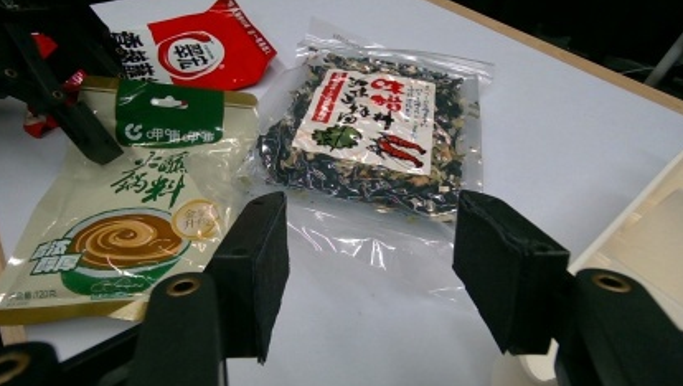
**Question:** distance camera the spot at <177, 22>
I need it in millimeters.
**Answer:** Approximately 393 millimeters

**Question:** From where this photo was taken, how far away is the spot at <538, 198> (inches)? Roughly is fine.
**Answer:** Approximately 10 inches

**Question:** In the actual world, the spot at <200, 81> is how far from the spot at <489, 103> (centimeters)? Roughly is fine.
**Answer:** Approximately 27 centimeters

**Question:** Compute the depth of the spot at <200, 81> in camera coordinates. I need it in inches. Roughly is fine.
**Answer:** Approximately 13 inches

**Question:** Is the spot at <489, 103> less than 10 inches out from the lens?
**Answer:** No

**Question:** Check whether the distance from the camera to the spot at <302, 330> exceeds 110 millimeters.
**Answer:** Yes

